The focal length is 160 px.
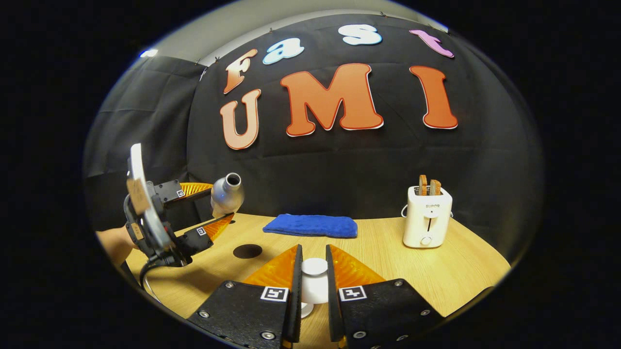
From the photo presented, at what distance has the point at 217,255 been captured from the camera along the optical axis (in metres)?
0.337

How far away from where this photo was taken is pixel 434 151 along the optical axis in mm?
366

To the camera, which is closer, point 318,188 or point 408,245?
point 408,245

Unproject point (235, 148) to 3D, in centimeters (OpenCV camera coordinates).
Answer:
(-35.6, -16.5, 64.4)

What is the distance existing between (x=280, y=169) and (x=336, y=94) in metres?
0.379

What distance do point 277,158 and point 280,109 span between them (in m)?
0.220

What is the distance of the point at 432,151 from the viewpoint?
0.371m

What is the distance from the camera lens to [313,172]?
54.2cm

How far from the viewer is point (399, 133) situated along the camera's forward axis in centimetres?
40.3

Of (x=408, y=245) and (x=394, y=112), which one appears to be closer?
(x=408, y=245)

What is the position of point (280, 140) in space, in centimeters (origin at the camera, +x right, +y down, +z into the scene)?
(-11.9, -16.8, 55.8)

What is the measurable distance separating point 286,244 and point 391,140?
19.10 inches

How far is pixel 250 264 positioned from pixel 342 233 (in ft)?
0.926

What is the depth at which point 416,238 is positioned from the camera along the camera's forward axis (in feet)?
0.896

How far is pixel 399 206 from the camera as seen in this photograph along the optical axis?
18.49 inches

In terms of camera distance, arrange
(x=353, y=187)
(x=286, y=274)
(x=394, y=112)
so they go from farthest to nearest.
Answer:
(x=353, y=187) > (x=394, y=112) > (x=286, y=274)

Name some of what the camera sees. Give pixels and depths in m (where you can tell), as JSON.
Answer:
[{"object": "folded blue cloth", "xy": [310, 226], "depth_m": 0.492}, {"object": "wooden table", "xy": [388, 261], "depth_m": 0.268}, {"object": "bottle", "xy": [226, 194]}, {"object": "black coaster", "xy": [247, 251], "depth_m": 0.378}, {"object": "white toaster", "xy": [427, 223], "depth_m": 0.252}, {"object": "white lid", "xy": [315, 265], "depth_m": 0.109}]

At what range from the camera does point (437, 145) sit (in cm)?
35.6
